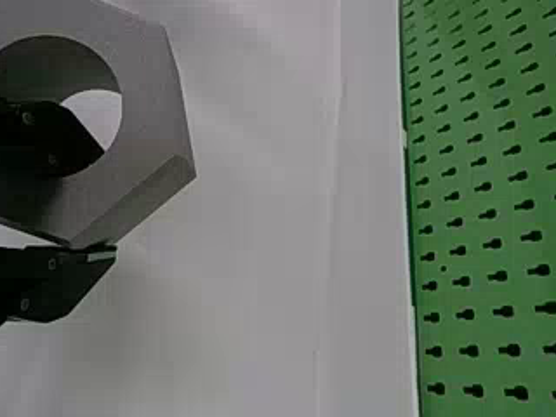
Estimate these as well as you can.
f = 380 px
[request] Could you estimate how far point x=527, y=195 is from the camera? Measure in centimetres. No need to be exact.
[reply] 56 centimetres.
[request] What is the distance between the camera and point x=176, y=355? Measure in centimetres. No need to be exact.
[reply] 31 centimetres.
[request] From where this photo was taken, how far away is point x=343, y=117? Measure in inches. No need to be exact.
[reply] 25 inches.
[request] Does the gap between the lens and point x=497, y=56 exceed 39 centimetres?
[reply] Yes.
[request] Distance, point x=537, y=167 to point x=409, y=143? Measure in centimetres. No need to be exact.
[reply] 26 centimetres.
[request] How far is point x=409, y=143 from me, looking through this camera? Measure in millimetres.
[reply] 785 millimetres.
